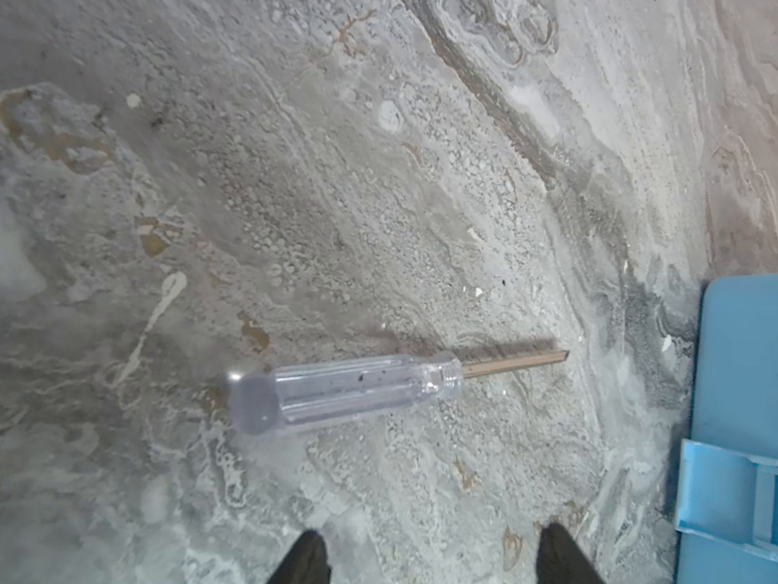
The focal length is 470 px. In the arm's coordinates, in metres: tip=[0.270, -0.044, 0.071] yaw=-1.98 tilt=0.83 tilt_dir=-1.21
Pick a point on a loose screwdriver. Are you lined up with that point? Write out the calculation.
Loose screwdriver: at (340, 392)
Spot straight below the gripper: (299, 477)
Offset right in the picture ~ 0.010 m
Offset up in the picture ~ 0.023 m
Picture right, in the arm's axes = (cos(yaw), sin(yaw)) = (cos(-1.98), sin(-1.98)) = (-0.398, -0.917)
Picture up, in the arm's axes = (-sin(yaw), cos(yaw)) = (0.917, -0.398)
Move = offset right * picture right + offset up * picture up = 0.010 * (-0.398, -0.917) + 0.023 * (0.917, -0.398) = (0.017, -0.018) m
Target = tip + move = (0.270, -0.044) + (0.017, -0.018) = (0.287, -0.062) m
Distance to move = sqrt(0.017**2 + (-0.018)**2) = 0.025 m
Lined up (within 0.02 m)? 0.025 >= 0.02, so no
